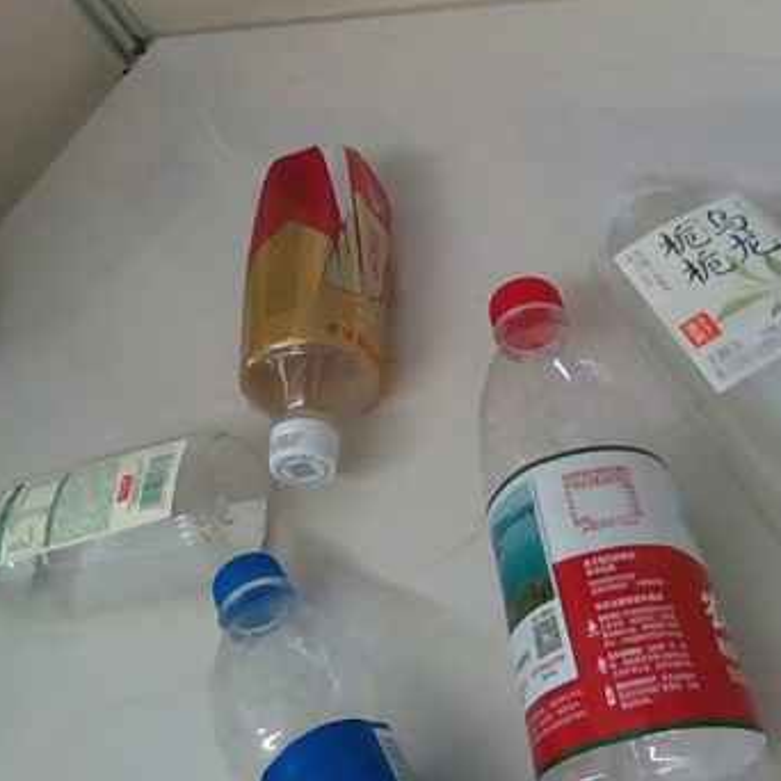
Q1. Going sideways, which direction moves the gripper away from the white-labelled bottle @ (97, 535): right or left?
[a] left [b] right
A1. [b]

Q2. choose left or right: which way must the red-white bottle @ (635, 695) move to be horizontally centred in the image?
[a] left [b] right
A2. [a]

Q3. The white-labelled bottle @ (97, 535) doesn't move. Which direction in the frame, up or down, does the blue Pepsi bottle @ (300, 738) have to travel to reach it?
[a] down [b] up
A3. [b]

Q4. Please indicate whether the robot's gripper is to the left or right of the blue Pepsi bottle @ (300, 738) in the image.
[a] left [b] right
A4. [b]

Q5. robot gripper, avoid the red-white bottle @ (635, 695): which vertical image direction?
[a] up [b] down
A5. [a]

Q6. With the white-labelled bottle @ (97, 535) as the destination, does the red-white bottle @ (635, 695) travel closer to the camera or farther from the camera?
[a] farther [b] closer
A6. [a]

